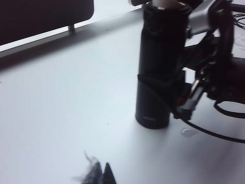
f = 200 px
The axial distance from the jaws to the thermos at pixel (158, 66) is 8.2 inches.
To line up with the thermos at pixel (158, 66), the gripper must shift right.
